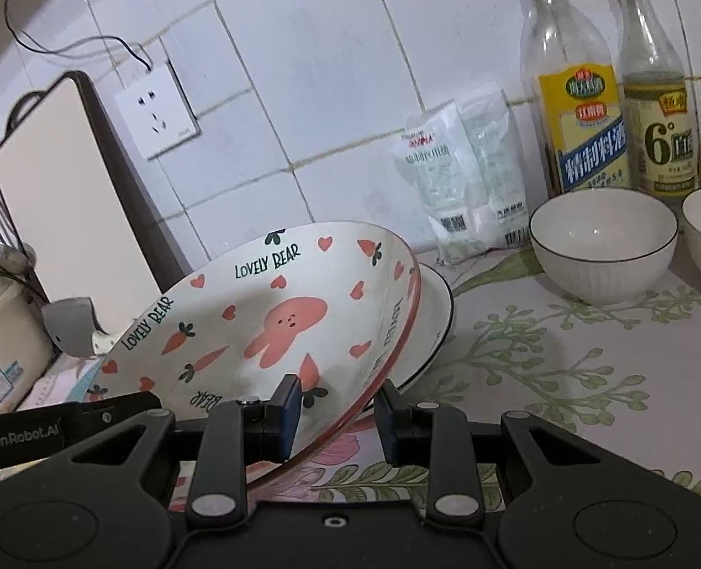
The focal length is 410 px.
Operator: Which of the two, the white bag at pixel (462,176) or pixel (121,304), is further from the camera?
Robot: Pixel (121,304)
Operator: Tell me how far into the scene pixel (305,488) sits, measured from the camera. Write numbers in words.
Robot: Twenty-three centimetres
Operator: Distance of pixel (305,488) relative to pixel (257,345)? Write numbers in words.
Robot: Ten centimetres
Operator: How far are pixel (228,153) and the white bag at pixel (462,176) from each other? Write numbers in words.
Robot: Twenty-five centimetres
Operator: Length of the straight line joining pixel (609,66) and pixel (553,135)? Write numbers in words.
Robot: Nine centimetres
